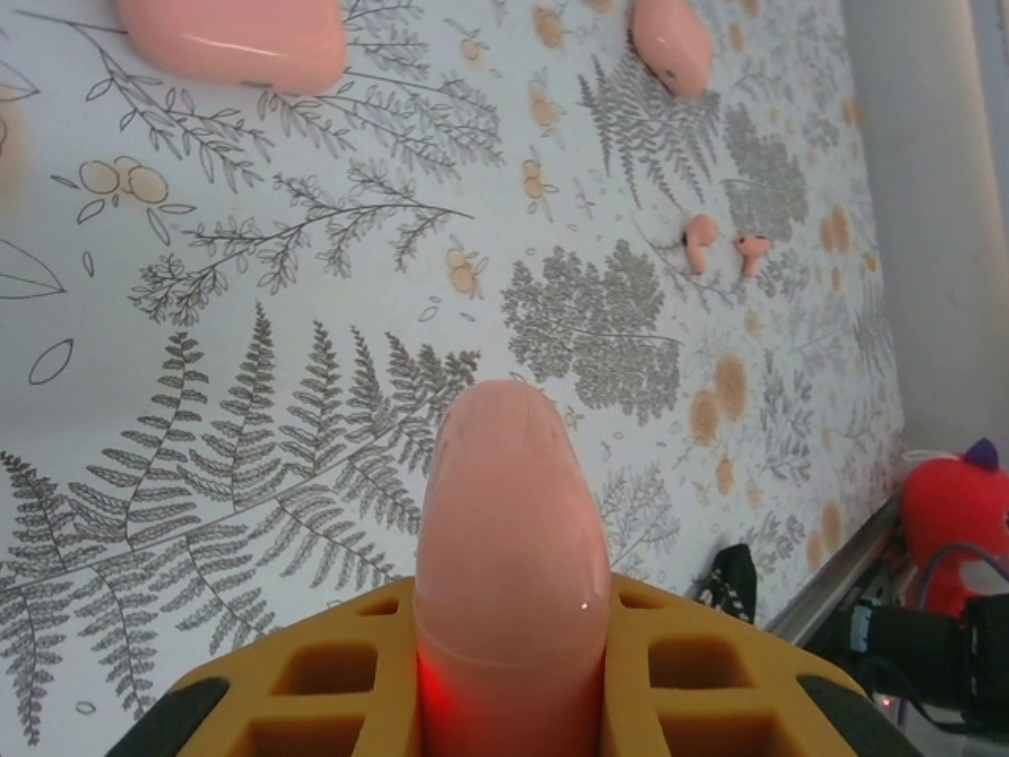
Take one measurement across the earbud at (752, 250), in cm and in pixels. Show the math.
Physical size ≈ 2.5 cm
Edges: (752, 235), (752, 275)
Apparent size = 275 - 235 = 40 px
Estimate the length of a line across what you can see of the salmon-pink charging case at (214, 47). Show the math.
Physical size ≈ 5.5 cm
Edges: (137, 47), (346, 47)
Apparent size = 346 - 137 = 209 px
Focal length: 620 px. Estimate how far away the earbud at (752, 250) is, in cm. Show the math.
Distance from the camera = focal length × physical size / apparent size = 620 × 2.5 / 40 = 38.8 cm
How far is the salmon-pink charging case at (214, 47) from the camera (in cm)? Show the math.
Distance from the camera = focal length × physical size / apparent size = 620 × 5.5 / 209 = 16.3 cm
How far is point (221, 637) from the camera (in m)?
0.158
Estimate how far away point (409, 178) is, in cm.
21.6
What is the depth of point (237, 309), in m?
0.170
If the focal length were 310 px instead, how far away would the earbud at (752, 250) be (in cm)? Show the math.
Distance from the camera = focal length × physical size / apparent size = 310 × 2.5 / 40 = 19.4 cm
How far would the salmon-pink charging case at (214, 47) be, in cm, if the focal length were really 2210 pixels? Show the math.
Distance from the camera = focal length × physical size / apparent size = 2210 × 5.5 / 209 = 58.2 cm
